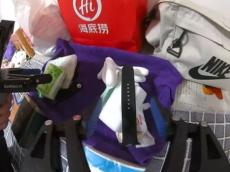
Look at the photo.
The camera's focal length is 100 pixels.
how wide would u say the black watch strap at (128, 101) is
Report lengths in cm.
Approximately 2.1 centimetres
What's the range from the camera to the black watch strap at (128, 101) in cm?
Approximately 14.3 centimetres
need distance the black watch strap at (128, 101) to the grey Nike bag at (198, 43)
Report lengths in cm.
Approximately 17.1 centimetres
